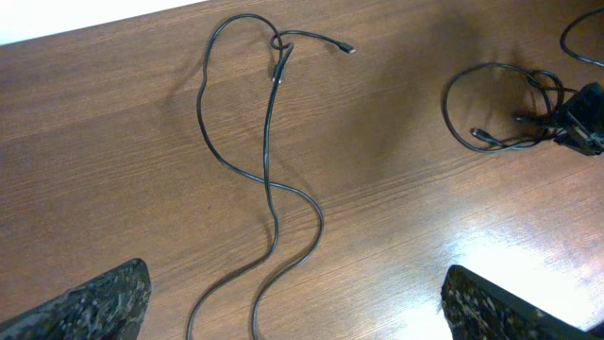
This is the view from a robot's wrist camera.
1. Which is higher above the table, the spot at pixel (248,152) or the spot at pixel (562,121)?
The spot at pixel (562,121) is higher.
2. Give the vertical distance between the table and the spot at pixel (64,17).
It's 2.7 centimetres up.
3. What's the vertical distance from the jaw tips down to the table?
The drop is 37.1 centimetres.
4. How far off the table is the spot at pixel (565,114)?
It's 9.3 centimetres up.
